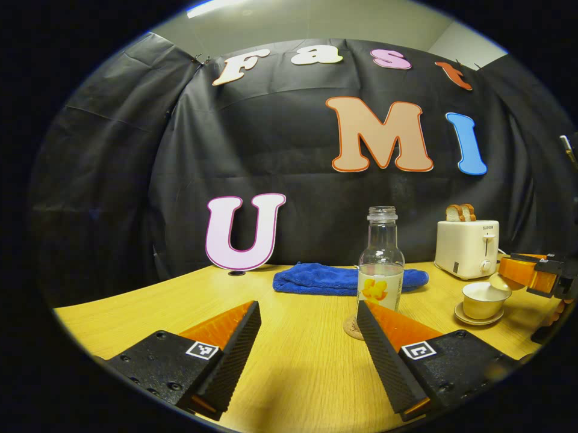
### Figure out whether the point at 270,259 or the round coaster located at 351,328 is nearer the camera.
Between the round coaster located at 351,328 and the point at 270,259, the one closer to the camera is the round coaster located at 351,328.

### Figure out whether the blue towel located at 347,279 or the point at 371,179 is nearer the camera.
Between the point at 371,179 and the blue towel located at 347,279, the one closer to the camera is the blue towel located at 347,279.

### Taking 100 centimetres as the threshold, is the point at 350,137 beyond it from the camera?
No.

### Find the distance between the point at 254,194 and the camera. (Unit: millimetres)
Seen from the camera, the point at 254,194 lies at a depth of 735 millimetres.

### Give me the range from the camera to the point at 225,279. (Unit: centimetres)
Along the camera's viewing axis, the point at 225,279 is 52.6 centimetres out.

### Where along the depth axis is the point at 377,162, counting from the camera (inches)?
The point at 377,162 lies at roughly 23.3 inches from the camera.

